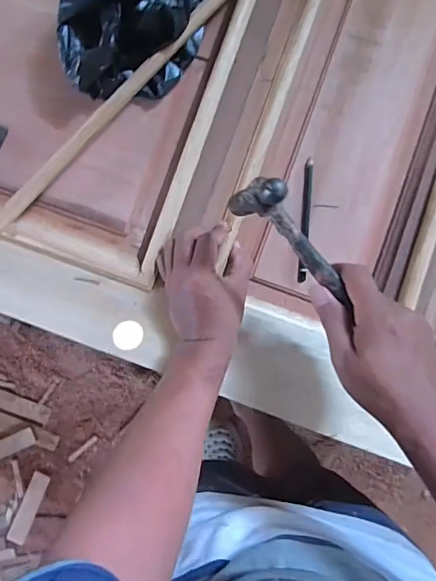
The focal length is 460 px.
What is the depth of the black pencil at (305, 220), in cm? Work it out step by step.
Opposite edges: (309, 157), (301, 283)
Real size across the view ~ 15.5 cm
Size in pixels = sqrt((309 - 301)**2 + (283 - 157)**2) = 126 px
Distance = focal length * real size / size in pixels = 460 * 15.5 / 126 = 56.6 cm
